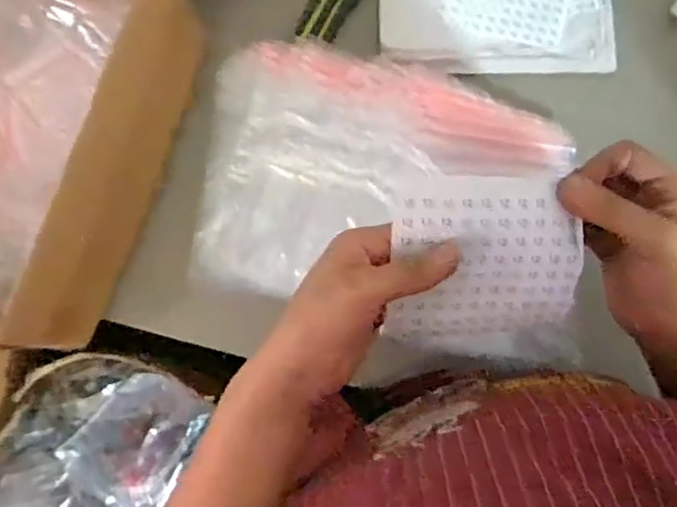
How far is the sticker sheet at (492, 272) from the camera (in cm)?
41.3
